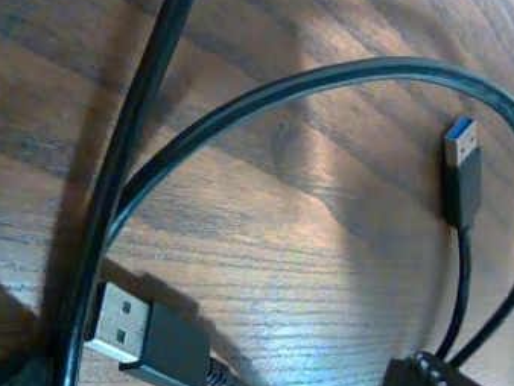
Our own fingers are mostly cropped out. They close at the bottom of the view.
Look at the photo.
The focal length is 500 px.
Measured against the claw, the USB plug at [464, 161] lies right.
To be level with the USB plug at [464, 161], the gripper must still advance 8 cm.
